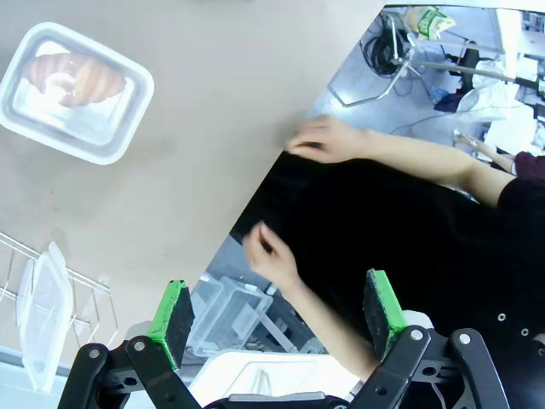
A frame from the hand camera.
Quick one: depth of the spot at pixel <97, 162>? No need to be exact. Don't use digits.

Three hundred forty-two millimetres.

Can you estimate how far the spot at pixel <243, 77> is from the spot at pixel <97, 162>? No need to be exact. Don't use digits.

Two hundred seventy-one millimetres.

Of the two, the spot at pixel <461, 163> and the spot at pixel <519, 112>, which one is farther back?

The spot at pixel <519, 112>.

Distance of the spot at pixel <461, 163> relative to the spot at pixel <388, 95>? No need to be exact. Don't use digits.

One thousand nine hundred forty-three millimetres.

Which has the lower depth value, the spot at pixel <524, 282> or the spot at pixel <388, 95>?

The spot at pixel <524, 282>.

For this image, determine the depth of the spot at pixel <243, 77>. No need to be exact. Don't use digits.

Four hundred seventy-nine millimetres.

